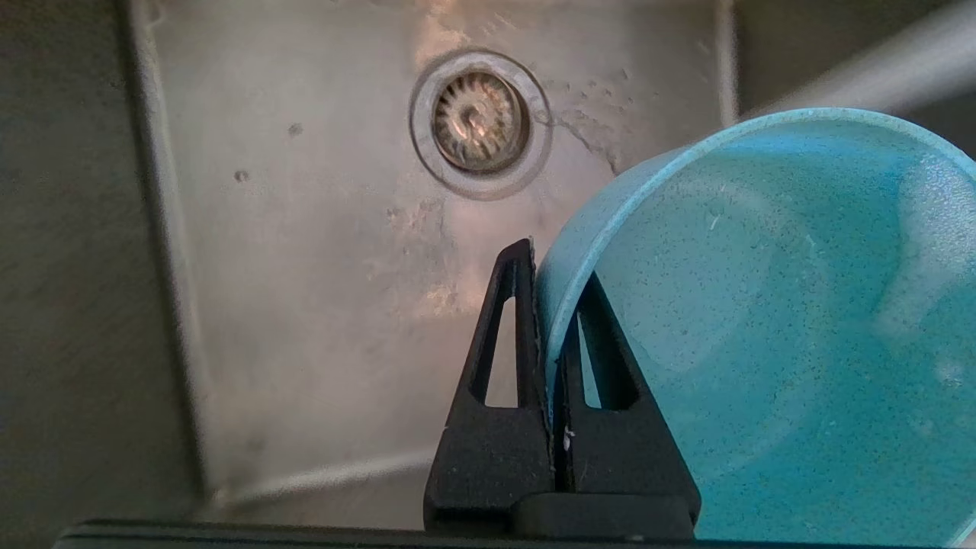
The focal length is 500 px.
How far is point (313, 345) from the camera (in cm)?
39.7
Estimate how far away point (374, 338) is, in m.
0.41
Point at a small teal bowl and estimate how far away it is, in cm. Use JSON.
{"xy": [778, 245], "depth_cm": 15.3}
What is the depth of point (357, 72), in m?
0.39
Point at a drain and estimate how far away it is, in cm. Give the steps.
Location: (479, 107)
Endpoints: (480, 52), (480, 199)
Apparent size = 199 - 52 = 147 px
Physical size ~ 12.1 cm
Distance from the camera = focal length * physical size / apparent size = 500 * 12.1 / 147 = 41.2 cm
